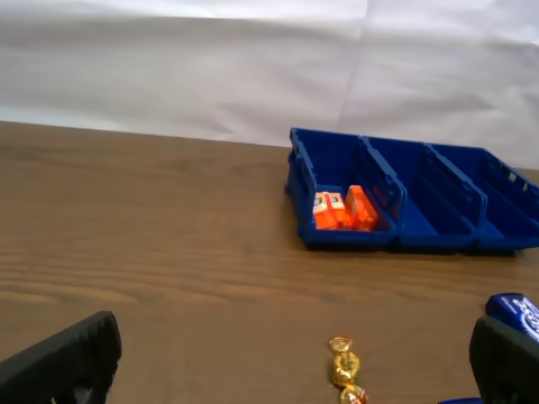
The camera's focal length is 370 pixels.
To grasp the blue tray located at column 456, row 202, the jaws have to slide right.
The separation between the fingertips and the blue pack located at column 511, row 308 measures 319 millimetres.
Compared with the jaws, the orange box located at column 326, row 223 is off to the right.
The gripper's remaining advance to be level with the orange box located at column 326, row 223 is 282 millimetres.
